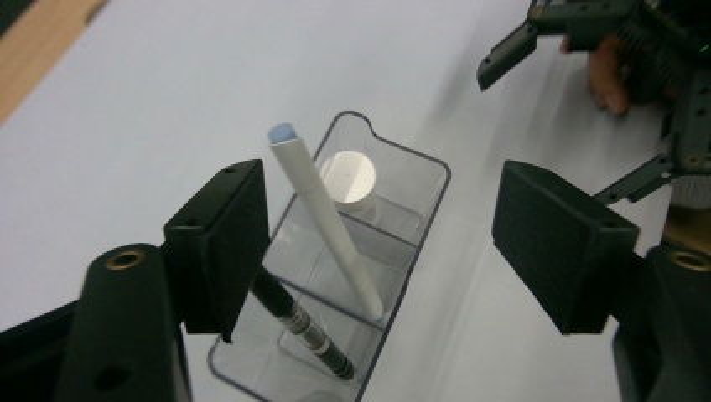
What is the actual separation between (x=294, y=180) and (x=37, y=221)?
0.255 m

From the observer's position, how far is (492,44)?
304mm

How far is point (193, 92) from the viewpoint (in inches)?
12.08

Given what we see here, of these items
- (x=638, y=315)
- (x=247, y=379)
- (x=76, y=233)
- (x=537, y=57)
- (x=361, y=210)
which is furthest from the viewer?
(x=537, y=57)

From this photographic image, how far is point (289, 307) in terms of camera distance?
0.159 meters

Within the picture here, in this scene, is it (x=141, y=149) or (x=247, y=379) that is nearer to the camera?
(x=247, y=379)

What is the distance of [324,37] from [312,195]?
211 millimetres

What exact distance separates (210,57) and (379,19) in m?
0.152

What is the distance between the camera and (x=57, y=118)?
1.001 feet

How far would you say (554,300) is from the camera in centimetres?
8.2

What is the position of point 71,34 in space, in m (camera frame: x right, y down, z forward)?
(-0.280, -0.165, 0.356)

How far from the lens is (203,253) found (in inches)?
2.77

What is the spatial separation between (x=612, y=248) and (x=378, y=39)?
0.937 ft

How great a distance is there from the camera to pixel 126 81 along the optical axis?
314 millimetres

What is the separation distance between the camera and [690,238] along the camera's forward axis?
31.0 centimetres

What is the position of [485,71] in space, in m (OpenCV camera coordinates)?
(0.078, -0.078, 0.216)

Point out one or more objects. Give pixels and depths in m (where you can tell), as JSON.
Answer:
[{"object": "white pen", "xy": [327, 226], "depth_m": 0.173}, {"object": "organizer", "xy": [403, 252]}]

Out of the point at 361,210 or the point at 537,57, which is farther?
the point at 537,57
